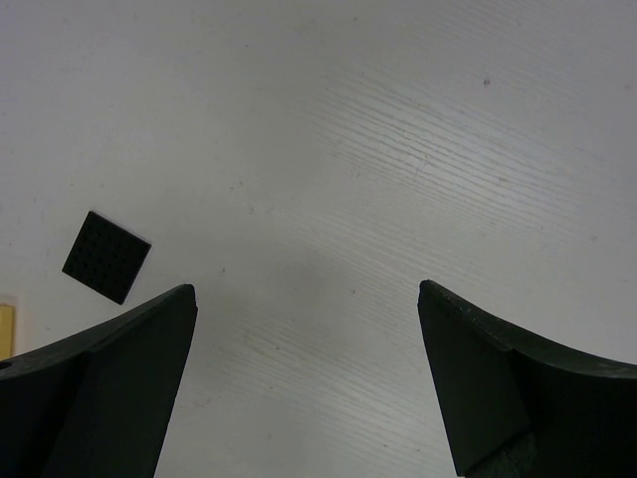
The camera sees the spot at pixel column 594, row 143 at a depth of 0.24 metres.
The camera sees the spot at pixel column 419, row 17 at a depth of 0.24 metres.
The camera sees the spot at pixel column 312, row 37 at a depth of 0.24 metres.
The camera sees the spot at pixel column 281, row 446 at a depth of 0.27 metres.
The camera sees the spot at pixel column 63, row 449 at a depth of 0.07 metres.
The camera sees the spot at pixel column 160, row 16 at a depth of 0.25 metres.
